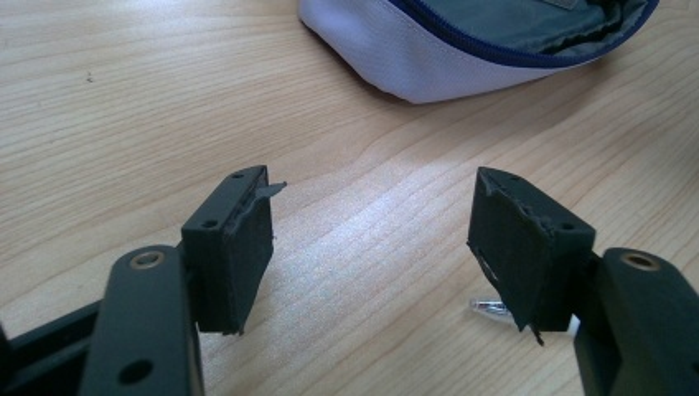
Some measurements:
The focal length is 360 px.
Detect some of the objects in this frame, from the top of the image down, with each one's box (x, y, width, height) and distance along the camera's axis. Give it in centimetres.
1. lavender zippered pouch: [298, 0, 360, 102], 15.0 cm
2. silver metal pen: [470, 297, 110, 38], 12.2 cm

